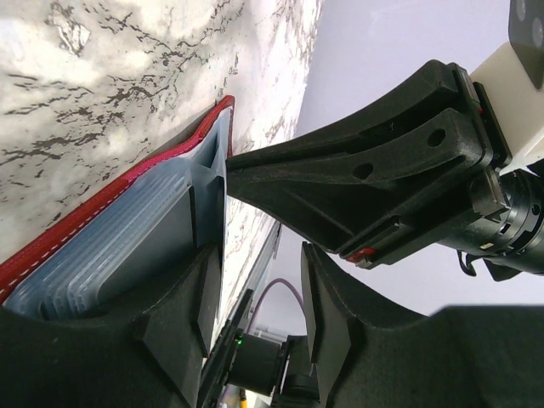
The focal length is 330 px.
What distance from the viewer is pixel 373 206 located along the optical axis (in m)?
0.17

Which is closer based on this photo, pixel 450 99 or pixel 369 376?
pixel 369 376

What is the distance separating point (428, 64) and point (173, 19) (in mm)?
110

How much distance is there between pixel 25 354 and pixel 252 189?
0.474 ft

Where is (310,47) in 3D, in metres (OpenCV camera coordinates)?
(0.050, -0.227, 0.468)

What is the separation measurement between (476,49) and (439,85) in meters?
0.46

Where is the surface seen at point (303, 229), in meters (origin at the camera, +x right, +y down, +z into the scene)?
(0.016, 0.012, 0.194)

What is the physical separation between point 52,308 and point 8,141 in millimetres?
37

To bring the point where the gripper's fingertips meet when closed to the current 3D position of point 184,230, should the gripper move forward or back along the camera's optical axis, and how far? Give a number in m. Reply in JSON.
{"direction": "back", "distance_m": 0.025}

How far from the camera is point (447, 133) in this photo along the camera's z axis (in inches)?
4.98

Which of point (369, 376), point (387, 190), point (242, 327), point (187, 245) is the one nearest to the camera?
point (369, 376)

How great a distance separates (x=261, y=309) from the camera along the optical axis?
2.531 feet

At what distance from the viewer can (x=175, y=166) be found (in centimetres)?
12.0

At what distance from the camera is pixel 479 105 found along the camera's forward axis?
146 millimetres

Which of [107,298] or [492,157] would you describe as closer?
[107,298]

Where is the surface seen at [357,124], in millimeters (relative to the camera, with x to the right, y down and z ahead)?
(40, -41, 161)

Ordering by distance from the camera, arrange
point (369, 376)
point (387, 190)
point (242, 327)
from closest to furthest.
1. point (369, 376)
2. point (387, 190)
3. point (242, 327)

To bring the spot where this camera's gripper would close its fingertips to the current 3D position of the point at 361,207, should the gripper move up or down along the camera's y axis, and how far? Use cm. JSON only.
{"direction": "up", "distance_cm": 1.9}

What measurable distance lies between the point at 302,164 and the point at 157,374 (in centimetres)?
11.4

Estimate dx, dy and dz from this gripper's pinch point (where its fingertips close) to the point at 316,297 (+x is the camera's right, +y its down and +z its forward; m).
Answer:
(0.021, 0.011, -0.037)

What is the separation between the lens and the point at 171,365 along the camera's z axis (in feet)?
0.28

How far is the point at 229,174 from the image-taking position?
0.590 ft

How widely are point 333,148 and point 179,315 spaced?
10.9 cm

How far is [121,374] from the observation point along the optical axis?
0.197ft

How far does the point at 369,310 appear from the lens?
0.245 feet

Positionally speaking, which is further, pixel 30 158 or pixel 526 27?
pixel 526 27

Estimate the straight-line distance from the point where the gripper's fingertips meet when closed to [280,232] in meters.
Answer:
0.54
